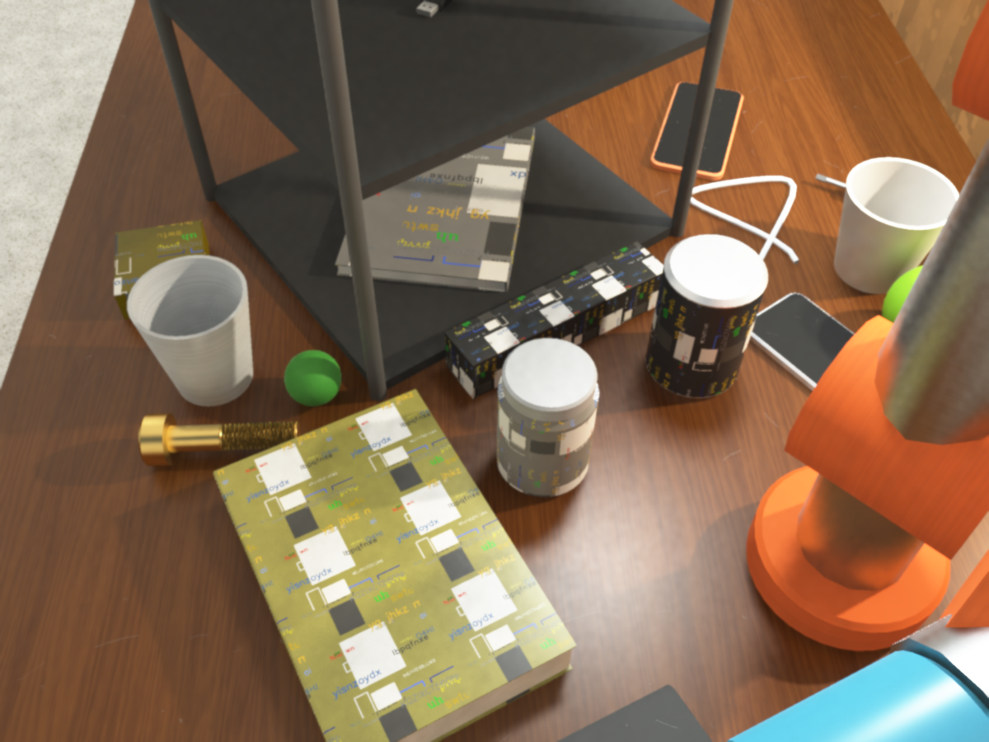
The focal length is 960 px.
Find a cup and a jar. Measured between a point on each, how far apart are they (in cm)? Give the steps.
Cup: pixel (195, 309), depth ≈ 74.2 cm
Jar: pixel (546, 416), depth ≈ 61.4 cm
Gap in the image plane ≈ 27.6 cm
Depth gap = 74.2 - 61.4 = 12.8 cm
Distance = √(gap in the image plane² + depth gap²) = √(27.6² + 12.8²) = 30.4 cm
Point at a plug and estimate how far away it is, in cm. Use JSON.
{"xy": [432, 7], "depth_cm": 72.0}
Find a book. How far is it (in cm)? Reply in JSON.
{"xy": [451, 220], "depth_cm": 84.2}
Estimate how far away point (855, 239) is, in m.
0.789
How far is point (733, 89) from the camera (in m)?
1.015
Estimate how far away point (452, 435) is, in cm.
72.3
